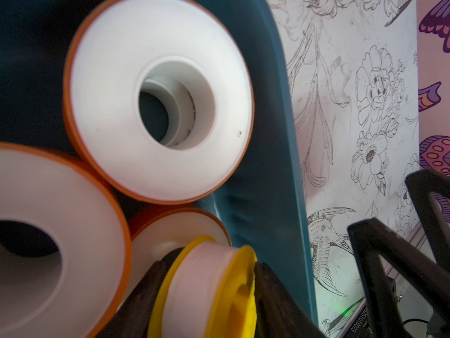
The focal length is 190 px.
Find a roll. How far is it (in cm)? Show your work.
Location: (159, 48)
Endpoints: (63, 102), (252, 102)
Size in pixels = 252 − 63 = 189 px
True size ≈ 7.0 cm
Distance from the camera = focal length × true size / size in pixels = 190 × 7.0 / 189 = 7.0 cm
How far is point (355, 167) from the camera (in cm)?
23.9
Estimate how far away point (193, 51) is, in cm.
7.5
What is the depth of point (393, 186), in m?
0.30
